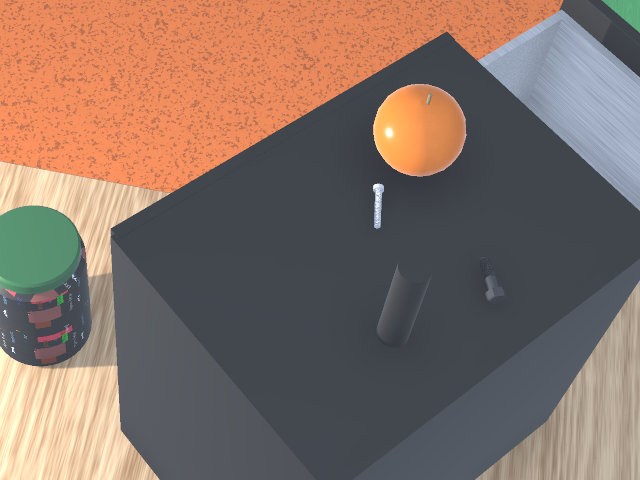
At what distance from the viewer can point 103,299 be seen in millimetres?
1166

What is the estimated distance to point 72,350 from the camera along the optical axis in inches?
43.89

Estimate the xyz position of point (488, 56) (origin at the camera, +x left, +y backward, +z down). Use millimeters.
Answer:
(-140, -1008, -153)

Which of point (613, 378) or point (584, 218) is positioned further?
point (613, 378)

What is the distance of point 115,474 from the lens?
1073 millimetres

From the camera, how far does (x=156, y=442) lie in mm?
1016

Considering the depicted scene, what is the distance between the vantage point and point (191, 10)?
7.821 ft

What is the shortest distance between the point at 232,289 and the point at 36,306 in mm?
277

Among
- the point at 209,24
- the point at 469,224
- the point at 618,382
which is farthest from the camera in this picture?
the point at 209,24

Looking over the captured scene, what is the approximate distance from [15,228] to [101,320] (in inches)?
6.32

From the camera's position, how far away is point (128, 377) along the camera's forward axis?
979mm

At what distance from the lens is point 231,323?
0.800 m

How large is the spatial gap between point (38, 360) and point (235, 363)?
380 millimetres

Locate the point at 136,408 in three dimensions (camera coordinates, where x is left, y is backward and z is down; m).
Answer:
(0.153, -1.010, 0.141)

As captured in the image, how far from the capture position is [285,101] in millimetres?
2288

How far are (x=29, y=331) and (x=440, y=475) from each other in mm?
378

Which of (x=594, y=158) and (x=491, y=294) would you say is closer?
(x=491, y=294)
